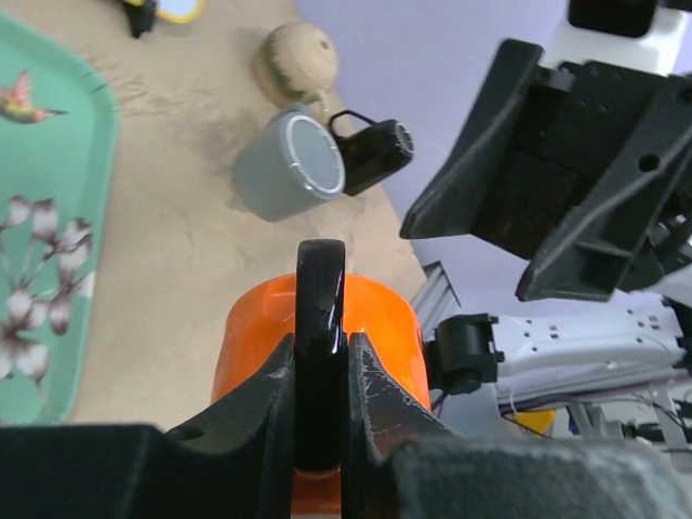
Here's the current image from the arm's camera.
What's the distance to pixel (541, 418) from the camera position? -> 0.903 m.
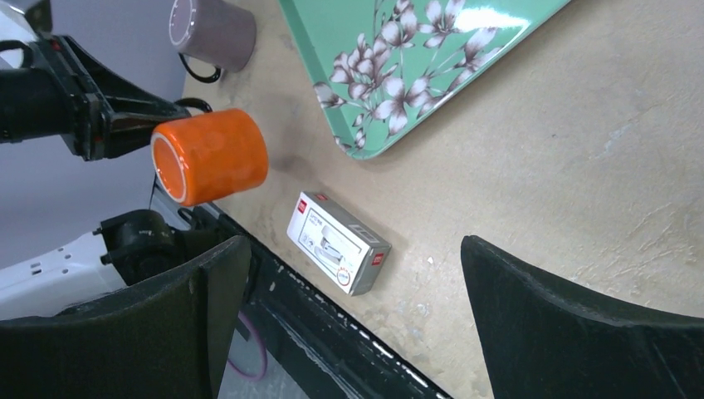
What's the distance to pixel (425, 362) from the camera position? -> 0.319 m.
